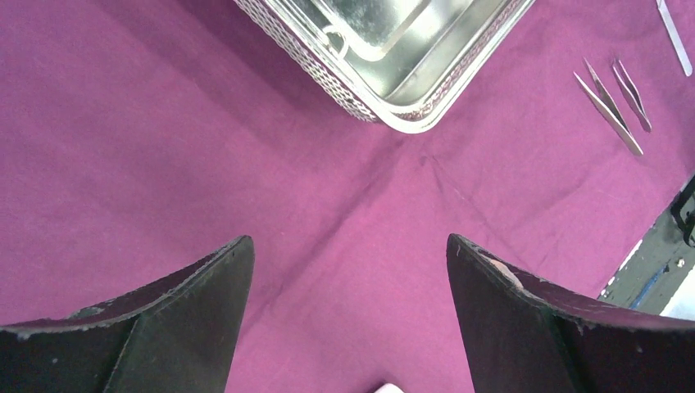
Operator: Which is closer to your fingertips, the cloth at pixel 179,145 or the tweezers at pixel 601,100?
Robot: cloth
